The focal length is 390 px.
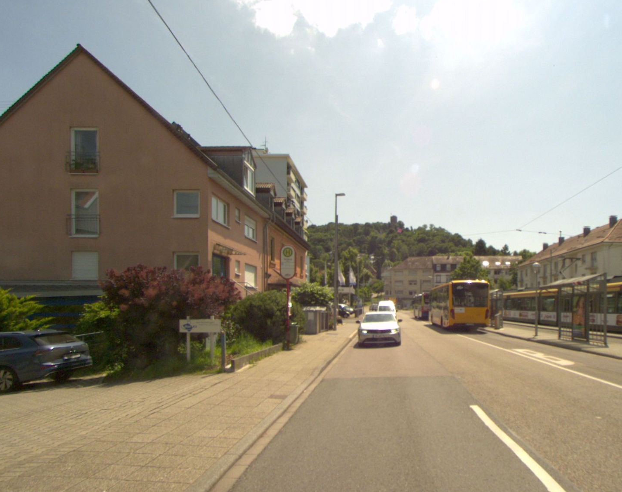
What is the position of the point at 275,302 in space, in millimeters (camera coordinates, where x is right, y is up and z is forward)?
(-1166, -2002, 14142)

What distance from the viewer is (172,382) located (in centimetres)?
928

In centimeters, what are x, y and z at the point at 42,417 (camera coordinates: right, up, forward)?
(-444, -294, 716)

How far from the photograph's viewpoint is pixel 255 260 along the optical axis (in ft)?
81.2

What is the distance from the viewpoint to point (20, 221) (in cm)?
2042

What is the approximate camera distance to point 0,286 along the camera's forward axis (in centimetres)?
2016

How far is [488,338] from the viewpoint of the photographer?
704 inches

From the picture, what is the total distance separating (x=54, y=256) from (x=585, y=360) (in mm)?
21518

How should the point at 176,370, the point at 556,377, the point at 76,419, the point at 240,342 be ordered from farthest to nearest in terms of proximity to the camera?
1. the point at 240,342
2. the point at 176,370
3. the point at 556,377
4. the point at 76,419

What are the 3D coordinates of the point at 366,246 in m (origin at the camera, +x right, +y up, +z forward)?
(4.88, -0.05, 33.21)

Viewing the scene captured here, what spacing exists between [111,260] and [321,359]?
11.8 meters

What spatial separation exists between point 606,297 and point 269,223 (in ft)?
63.8

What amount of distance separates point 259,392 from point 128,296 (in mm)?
5203

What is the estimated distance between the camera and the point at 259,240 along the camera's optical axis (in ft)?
84.5

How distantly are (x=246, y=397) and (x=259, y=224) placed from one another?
1899 cm

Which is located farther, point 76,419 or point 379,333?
point 379,333

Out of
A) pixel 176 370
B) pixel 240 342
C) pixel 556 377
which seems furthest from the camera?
pixel 240 342

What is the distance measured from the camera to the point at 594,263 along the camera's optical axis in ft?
160

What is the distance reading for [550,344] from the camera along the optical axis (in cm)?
1444

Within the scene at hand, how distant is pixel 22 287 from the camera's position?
779 inches

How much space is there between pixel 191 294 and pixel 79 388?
3578 millimetres

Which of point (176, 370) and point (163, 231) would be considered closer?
point (176, 370)

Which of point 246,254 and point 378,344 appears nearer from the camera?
point 378,344
